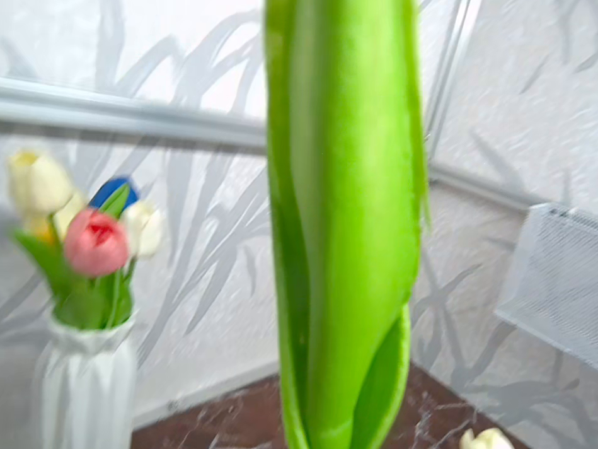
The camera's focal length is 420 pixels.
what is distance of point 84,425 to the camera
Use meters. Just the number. 0.37
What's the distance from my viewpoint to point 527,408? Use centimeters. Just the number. 75
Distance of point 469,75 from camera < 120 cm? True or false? True.
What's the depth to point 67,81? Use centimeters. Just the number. 43
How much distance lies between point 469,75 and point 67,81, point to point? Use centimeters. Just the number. 69
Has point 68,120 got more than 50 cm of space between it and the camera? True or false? False.
